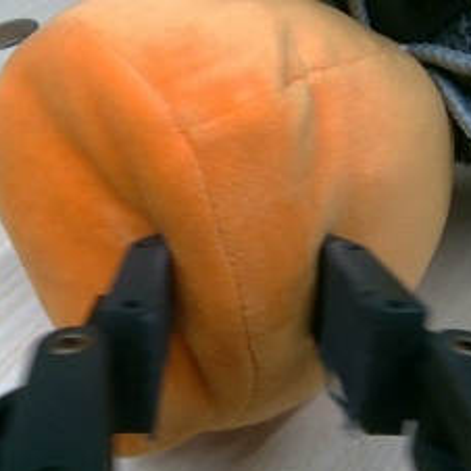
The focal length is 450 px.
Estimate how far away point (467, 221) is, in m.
0.180
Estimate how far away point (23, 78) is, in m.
0.097
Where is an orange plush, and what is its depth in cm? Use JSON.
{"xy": [224, 124], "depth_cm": 9.5}
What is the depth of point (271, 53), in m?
0.101
